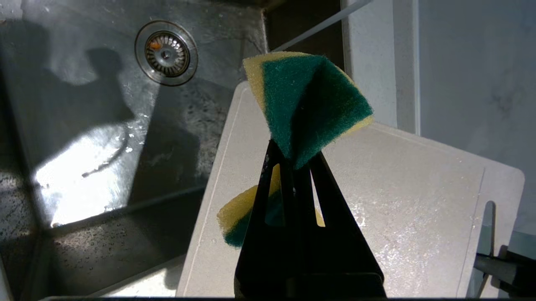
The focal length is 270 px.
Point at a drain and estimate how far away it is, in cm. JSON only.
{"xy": [166, 49], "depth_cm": 52.1}
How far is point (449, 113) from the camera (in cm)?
57.2
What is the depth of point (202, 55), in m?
0.566
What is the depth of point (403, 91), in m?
0.606
